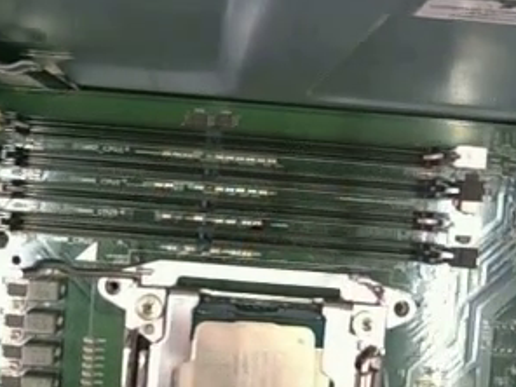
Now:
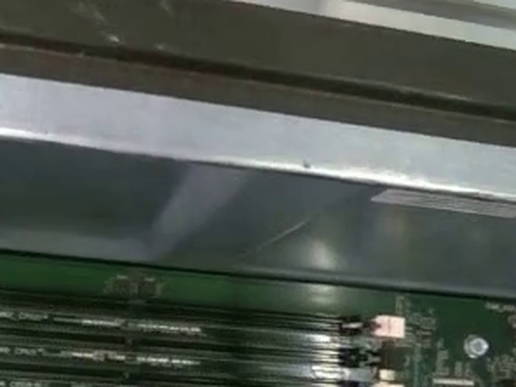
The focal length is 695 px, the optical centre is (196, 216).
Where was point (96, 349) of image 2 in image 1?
[176, 179]
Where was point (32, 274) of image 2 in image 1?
[113, 109]
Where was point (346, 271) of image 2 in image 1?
[427, 100]
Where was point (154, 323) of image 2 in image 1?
[231, 154]
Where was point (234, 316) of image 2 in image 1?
[311, 148]
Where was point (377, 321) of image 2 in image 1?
[457, 152]
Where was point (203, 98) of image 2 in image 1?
out of view
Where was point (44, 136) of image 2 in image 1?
out of view
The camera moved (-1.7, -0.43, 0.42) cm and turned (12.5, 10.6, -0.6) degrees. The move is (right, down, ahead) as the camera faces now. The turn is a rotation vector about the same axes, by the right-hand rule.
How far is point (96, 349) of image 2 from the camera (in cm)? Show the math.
Same point in image 1: (176, 179)
Lens distortion: small
Corrected for the turn = (176, 179) rotated by (-12.5, -10.6, 0.6) degrees = (43, 332)
Parallax in x = 43 - 96 = -53 px
Pixels from centre = 43 - 196 = -153 px
Depth = (focal length * move right - pixels from centre * move ahead) / parallax = (695 * (-1.7) - (-153) * 0.42) / (-53) = (-1181.5 - (-64.26)) / (-53) = -1117.24 / (-53) = 21.1 cm
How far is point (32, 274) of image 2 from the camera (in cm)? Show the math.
Same point in image 1: (113, 109)
Lens distortion: small
Corrected for the turn = (113, 109) rotated by (-12.5, -10.6, 0.6) degrees = (-21, 259)
Parallax in x = -21 - 32 = -53 px
Pixels from centre = -21 - 196 = -217 px
Depth = (focal length * move right - pixels from centre * move ahead) / parallax = (695 * (-1.7) - (-217) * 0.42) / (-53) = (-1181.5 - (-91.14)) / (-53) = -1090.36 / (-53) = 20.6 cm
